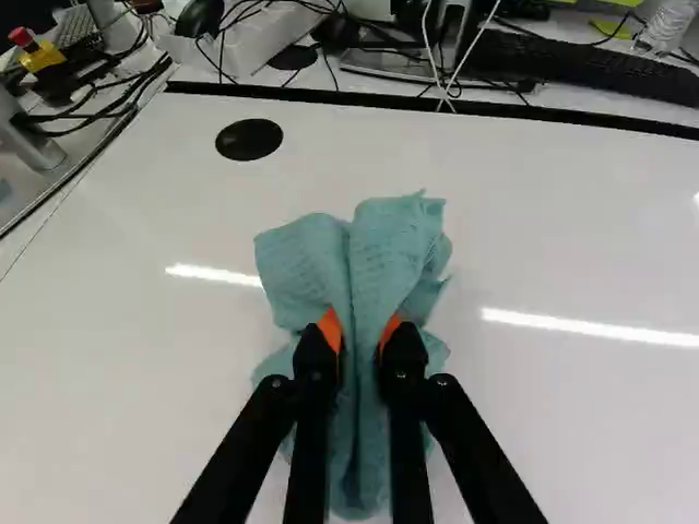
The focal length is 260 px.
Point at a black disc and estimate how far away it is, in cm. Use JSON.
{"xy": [253, 139], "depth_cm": 34.4}
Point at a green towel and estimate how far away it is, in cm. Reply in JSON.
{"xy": [375, 266], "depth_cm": 15.5}
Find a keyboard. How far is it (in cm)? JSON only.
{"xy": [504, 55], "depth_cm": 38.9}
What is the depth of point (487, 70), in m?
0.399
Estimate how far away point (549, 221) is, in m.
0.283
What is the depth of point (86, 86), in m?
0.469
